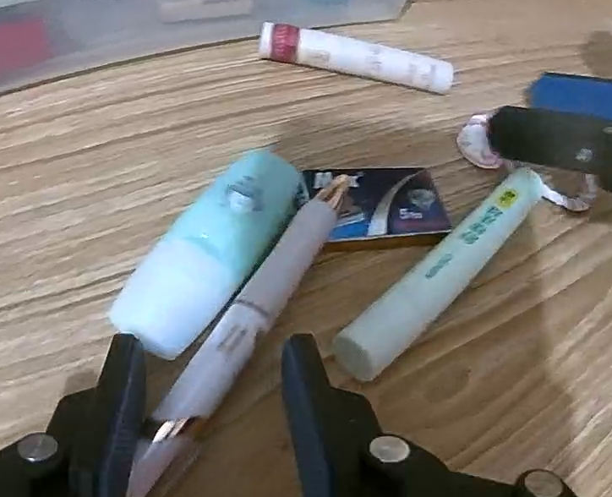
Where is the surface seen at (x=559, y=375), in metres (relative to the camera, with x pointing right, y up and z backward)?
(0.086, -0.043, -0.156)

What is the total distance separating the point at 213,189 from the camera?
5.70 inches

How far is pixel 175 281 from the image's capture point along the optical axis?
0.127m

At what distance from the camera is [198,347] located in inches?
5.17

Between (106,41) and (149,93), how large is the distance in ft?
0.084

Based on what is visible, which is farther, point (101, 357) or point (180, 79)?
point (180, 79)

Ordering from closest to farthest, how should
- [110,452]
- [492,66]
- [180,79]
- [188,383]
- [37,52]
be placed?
[110,452], [188,383], [37,52], [180,79], [492,66]

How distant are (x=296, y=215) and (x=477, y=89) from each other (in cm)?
13.3

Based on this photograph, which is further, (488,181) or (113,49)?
(488,181)

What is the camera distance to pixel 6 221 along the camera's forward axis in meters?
0.136

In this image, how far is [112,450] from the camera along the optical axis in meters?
0.074

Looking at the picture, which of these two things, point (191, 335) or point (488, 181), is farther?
point (488, 181)

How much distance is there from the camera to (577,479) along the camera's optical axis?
5.43 inches

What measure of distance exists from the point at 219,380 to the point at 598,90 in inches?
7.77

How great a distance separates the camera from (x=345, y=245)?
0.516 ft

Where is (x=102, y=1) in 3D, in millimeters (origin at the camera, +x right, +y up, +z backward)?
(-67, 85, -152)

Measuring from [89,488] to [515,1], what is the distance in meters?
0.360

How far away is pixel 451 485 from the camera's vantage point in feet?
0.230

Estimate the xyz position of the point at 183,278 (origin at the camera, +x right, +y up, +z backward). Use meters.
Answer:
(-0.031, -0.008, -0.128)

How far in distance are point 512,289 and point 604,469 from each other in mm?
72

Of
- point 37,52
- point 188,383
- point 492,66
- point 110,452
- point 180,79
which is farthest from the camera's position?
point 492,66

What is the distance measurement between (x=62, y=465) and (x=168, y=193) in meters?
0.103

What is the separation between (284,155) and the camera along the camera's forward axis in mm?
176
